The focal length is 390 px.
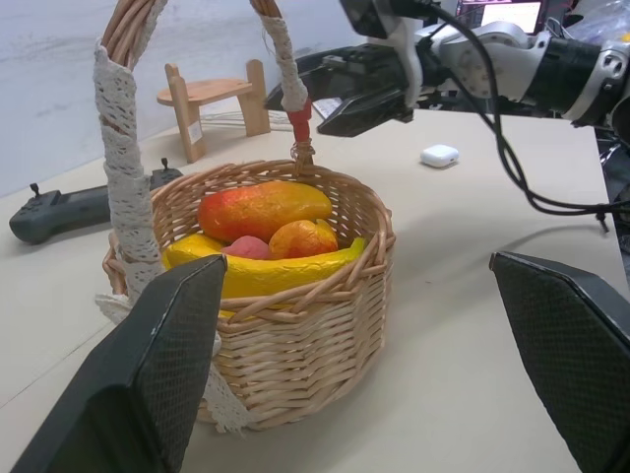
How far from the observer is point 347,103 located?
301 millimetres

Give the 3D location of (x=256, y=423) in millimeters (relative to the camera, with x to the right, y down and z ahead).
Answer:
(-35, 111, 231)

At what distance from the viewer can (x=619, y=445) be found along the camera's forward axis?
2.38 inches

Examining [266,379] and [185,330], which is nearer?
[185,330]

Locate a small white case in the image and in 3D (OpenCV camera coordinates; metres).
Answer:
(440, 154), at (0.183, -0.124, 0.565)

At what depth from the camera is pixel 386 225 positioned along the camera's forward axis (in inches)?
10.13

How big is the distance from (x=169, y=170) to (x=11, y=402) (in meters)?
0.361

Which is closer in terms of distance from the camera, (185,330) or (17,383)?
(185,330)

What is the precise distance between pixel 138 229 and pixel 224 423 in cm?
12.8

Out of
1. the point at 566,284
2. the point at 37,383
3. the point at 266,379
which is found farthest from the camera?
the point at 37,383

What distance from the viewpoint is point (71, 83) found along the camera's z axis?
707mm

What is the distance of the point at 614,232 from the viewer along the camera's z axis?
15.94 inches

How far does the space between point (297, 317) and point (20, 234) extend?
1.538 ft

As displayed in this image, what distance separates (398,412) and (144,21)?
258 mm

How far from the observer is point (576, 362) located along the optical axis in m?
0.070

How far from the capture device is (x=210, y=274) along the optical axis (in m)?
0.093

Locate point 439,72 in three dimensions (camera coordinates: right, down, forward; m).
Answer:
(0.103, -0.138, 0.319)

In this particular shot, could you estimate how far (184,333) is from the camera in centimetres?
7.3
